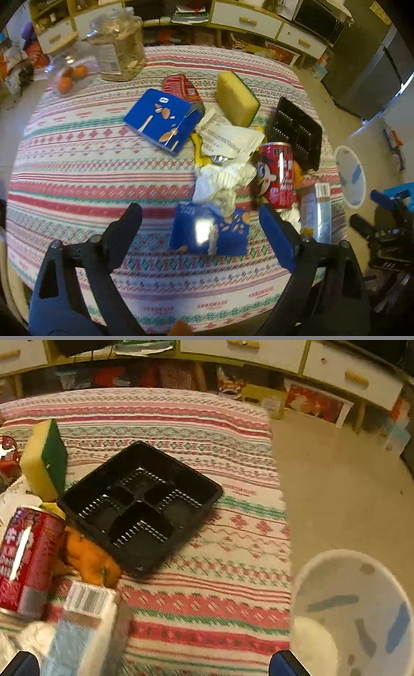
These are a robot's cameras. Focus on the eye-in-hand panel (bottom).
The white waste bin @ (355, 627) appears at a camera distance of 345 mm.
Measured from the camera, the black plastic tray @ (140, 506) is 247 mm away.
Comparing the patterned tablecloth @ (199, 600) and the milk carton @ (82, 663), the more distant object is the patterned tablecloth.
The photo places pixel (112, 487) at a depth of 270 mm.
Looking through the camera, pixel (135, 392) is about 451 mm away.
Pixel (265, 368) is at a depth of 1006 mm.
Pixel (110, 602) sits 151 mm from the camera.
